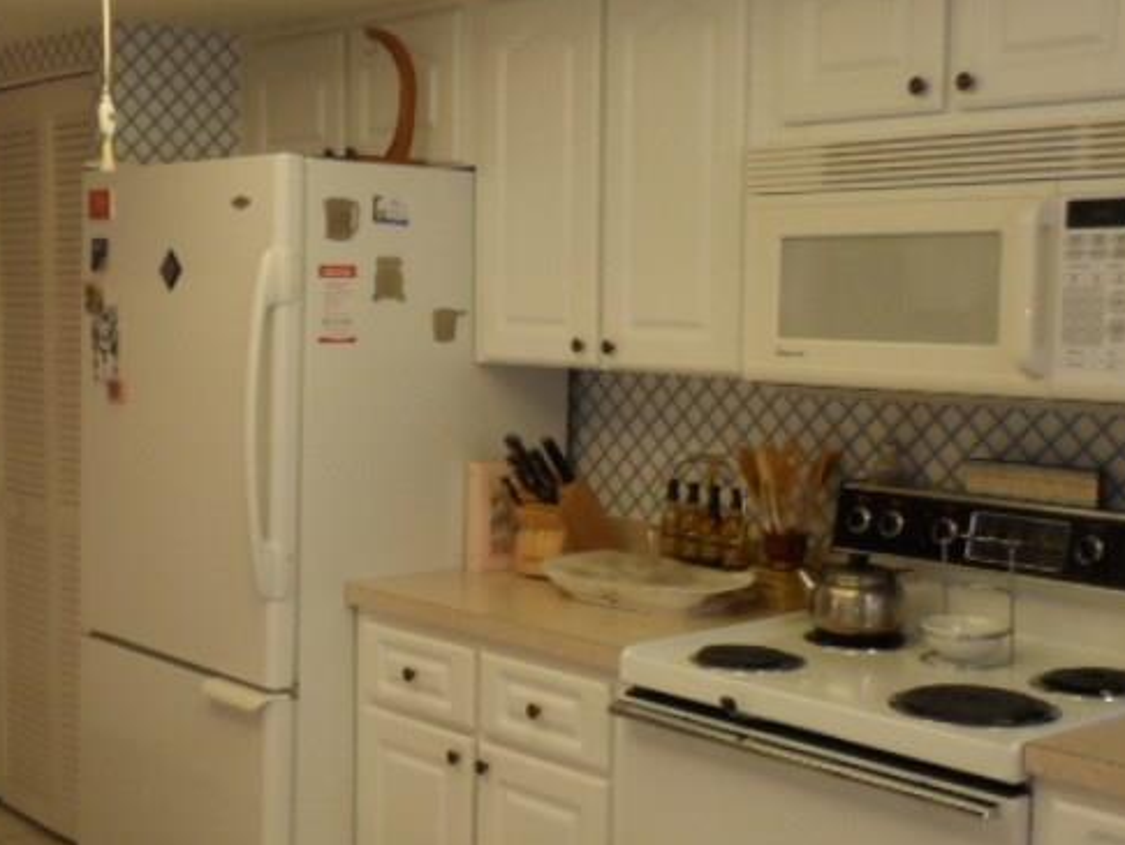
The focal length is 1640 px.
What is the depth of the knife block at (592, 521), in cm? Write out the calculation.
Edge pixels: (583, 481), (583, 552)
Physical size ≈ 15.9 cm
Size in pixels = 552 − 481 = 71 px
Distance from the camera = focal length × physical size / size in pixels = 1640 × 15.9 / 71 = 367.3 cm
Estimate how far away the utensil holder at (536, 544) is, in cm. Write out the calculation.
Edge pixels: (540, 503), (540, 576)
Physical size ≈ 16.2 cm
Size in pixels = 576 − 503 = 73 px
Distance from the camera = focal length × physical size / size in pixels = 1640 × 16.2 / 73 = 363.9 cm
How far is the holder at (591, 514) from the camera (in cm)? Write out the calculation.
Edge pixels: (585, 481), (585, 552)
Physical size ≈ 15.7 cm
Size in pixels = 552 − 481 = 71 px
Distance from the camera = focal length × physical size / size in pixels = 1640 × 15.7 / 71 = 362.6 cm
